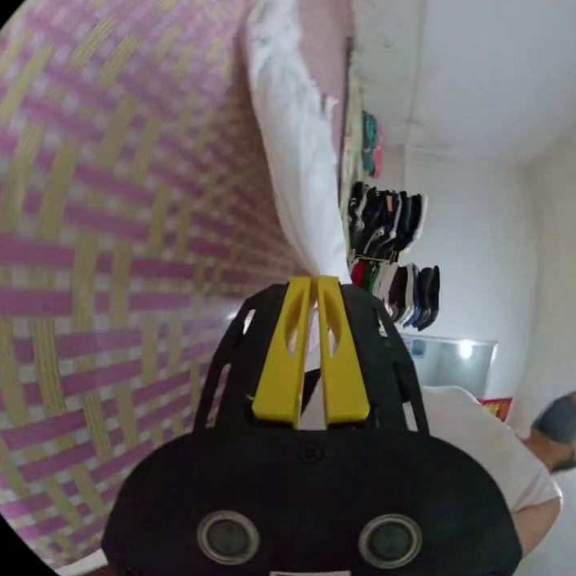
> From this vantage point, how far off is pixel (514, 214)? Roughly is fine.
197cm
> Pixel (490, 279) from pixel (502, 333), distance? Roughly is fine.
79cm
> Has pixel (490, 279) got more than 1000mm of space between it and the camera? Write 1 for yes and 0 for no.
1
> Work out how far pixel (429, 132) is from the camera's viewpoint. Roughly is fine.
199cm
